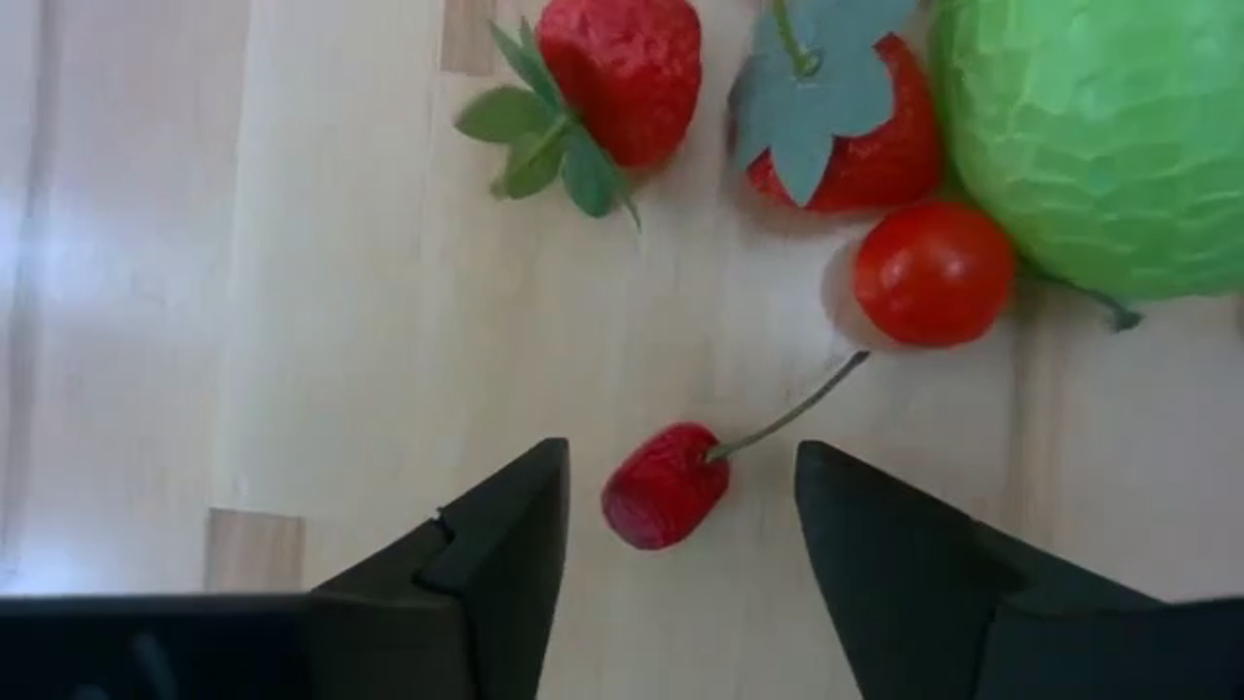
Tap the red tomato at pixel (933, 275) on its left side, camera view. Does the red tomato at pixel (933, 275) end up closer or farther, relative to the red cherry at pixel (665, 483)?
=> farther
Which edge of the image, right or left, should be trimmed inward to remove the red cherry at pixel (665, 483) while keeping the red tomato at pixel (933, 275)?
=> left
